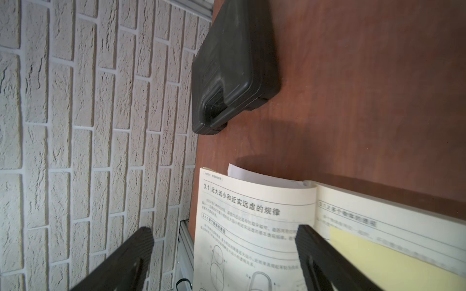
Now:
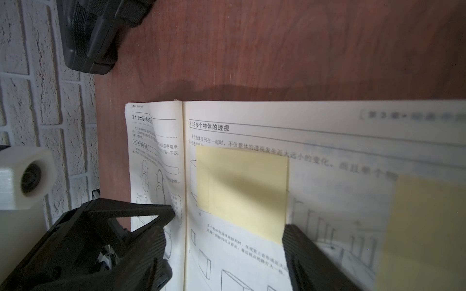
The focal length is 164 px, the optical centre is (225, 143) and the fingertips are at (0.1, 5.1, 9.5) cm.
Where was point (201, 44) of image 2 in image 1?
[327, 137]
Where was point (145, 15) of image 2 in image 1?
[261, 102]
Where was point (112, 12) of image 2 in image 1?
[244, 105]
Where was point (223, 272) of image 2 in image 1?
out of view
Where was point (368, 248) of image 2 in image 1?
out of view
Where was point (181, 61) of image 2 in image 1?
[301, 144]
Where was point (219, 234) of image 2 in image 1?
out of view
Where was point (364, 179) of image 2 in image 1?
out of view
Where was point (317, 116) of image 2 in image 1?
out of view
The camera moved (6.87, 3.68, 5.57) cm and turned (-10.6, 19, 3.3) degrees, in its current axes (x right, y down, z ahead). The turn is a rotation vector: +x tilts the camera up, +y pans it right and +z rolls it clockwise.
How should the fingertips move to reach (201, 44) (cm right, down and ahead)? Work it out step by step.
Same point in image 1: (327, 137)
Lens distortion: small
With the camera's turn undone = (327, 137) rotated by (10.6, -19, -3.3) degrees = (263, 105)
Shift in x = 263 - 201 = 62 px
Pixels from centre = 263 - 225 = 38 px
Depth = (focal length * move right - pixels from centre * move ahead) / shift = (164 * 6.87 - 38 * 5.57) / 62 = (1126.68 - 211.66) / 62 = 915.02 / 62 = 14.8 cm
Right of the camera: about -2.2 cm
Down from the camera: about -8.3 cm
Offset = (right, down, depth) - fingertips = (-2.2, -8.3, 14.8) - (0.1, 5.1, 9.5) = (-2.3, -13.4, 5.3) cm
Is that point where the fingertips would close? no
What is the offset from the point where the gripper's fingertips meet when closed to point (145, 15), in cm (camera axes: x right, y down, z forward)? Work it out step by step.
Same point in image 1: (261, 102)
Lens distortion: small
With the camera's turn undone = (261, 102) rotated by (10.6, -19, -3.3) degrees = (203, 68)
Shift in x = 203 - 145 = 58 px
Pixels from centre = 203 - 225 = -22 px
Depth = (focal length * move right - pixels from centre * move ahead) / shift = (164 * 6.87 - (-22) * 5.57) / 58 = (1126.68 - (-122.54)) / 58 = 1249.22 / 58 = 21.5 cm
Right of the camera: about -10.6 cm
Down from the camera: about -15.7 cm
Offset = (right, down, depth) - fingertips = (-10.6, -15.7, 21.5) - (0.1, 5.1, 9.5) = (-10.7, -20.8, 12.0) cm
Is that point where the fingertips would close? no
